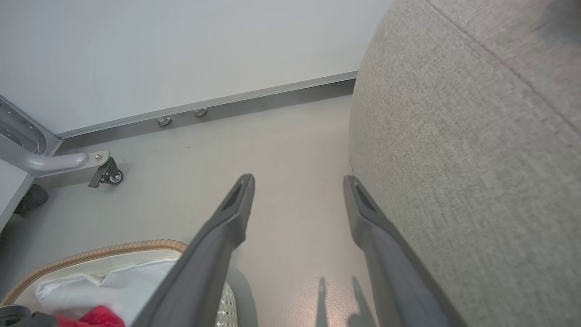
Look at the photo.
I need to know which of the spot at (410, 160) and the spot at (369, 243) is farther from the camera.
The spot at (410, 160).
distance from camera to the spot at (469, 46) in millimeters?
113 millimeters.
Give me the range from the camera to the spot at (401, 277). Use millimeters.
61 millimeters.
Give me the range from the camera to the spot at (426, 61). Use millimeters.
135 millimeters.
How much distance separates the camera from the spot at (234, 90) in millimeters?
532 millimeters.
